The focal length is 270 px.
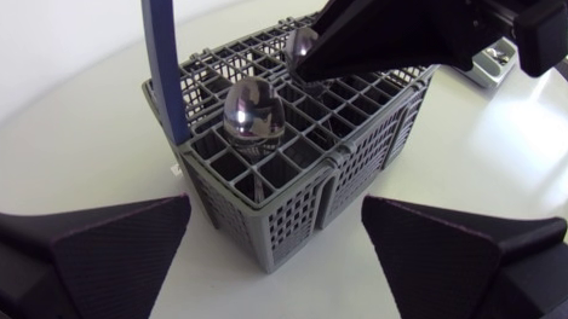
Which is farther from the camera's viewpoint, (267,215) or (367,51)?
(267,215)

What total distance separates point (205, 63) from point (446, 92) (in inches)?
14.58

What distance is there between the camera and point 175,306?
7.61 inches

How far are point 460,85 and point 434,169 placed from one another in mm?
222

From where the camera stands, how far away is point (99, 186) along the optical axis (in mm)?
265

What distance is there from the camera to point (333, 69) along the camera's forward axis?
0.383 ft

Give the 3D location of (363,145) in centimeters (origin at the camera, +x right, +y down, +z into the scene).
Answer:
(5.2, -0.9, 17.4)

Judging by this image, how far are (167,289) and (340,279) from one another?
0.480 feet

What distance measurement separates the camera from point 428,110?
13.64 inches

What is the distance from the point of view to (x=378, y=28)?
3.83 inches

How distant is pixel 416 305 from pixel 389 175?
21.8cm

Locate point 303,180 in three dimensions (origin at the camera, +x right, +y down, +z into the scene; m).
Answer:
(0.010, 0.011, 0.139)

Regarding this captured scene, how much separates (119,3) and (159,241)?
561 mm

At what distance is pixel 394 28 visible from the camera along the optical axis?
0.096 metres

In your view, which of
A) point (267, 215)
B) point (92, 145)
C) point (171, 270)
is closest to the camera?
point (267, 215)

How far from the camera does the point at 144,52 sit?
1.501ft

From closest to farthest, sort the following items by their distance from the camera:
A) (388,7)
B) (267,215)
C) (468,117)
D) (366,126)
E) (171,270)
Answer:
(388,7)
(267,215)
(366,126)
(171,270)
(468,117)

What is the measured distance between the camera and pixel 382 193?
26.5 cm

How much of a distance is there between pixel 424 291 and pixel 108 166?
334mm

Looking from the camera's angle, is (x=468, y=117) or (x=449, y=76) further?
(x=449, y=76)

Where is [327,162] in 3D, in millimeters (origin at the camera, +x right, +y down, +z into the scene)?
(23, 2, 147)

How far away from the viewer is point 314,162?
0.145 m

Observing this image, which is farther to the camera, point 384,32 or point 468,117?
point 468,117
